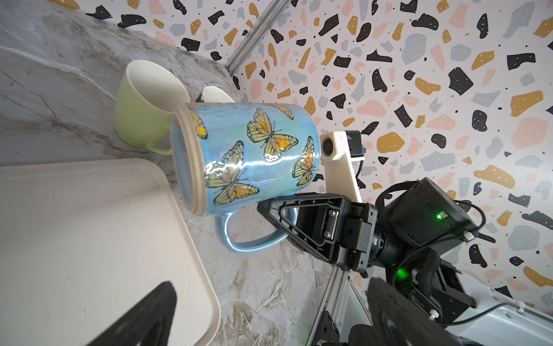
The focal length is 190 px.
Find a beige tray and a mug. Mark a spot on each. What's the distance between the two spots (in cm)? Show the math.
Beige tray: pixel (95, 236), depth: about 23.0 cm
Mug: pixel (152, 91), depth: about 29.5 cm
Offset in the image plane: about 19.0 cm
Depth offset = 29.5 - 23.0 = 6.5 cm
Distance = sqrt(offset in the image plane^2 + depth offset^2) = sqrt(19.0^2 + 6.5^2) = 20.1 cm
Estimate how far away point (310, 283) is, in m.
0.496
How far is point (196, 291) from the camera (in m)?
0.287
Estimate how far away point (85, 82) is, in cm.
29.5
